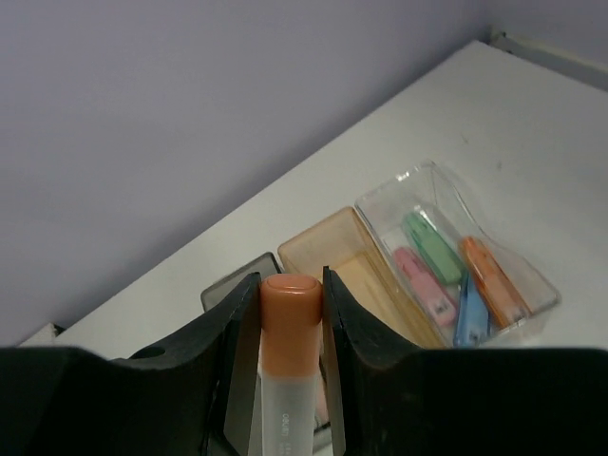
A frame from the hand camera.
Input: What's the distance from my viewpoint to the spot at (x=524, y=322)? In inches, please. Roughly is fine.
Output: 11 in
Input: How far does the spot at (x=351, y=97) sit from the spot at (x=326, y=282)? In inches, please. Roughly is fine.
Output: 17 in
Input: how far apart the spot at (x=559, y=393) and the spot at (x=296, y=28)
In inches, please. Roughly is fine.
Output: 18 in
Input: What's nearer the camera in this picture, the spot at (x=337, y=341) or the spot at (x=414, y=423)?
Output: The spot at (x=414, y=423)
Input: Can you estimate how far the spot at (x=337, y=341) is from the spot at (x=524, y=322)? In inches, please. Roughly is fine.
Output: 10 in
Input: How far from the camera would you say the spot at (x=326, y=282) is? In inches, please. Roughly is fine.
Output: 5 in
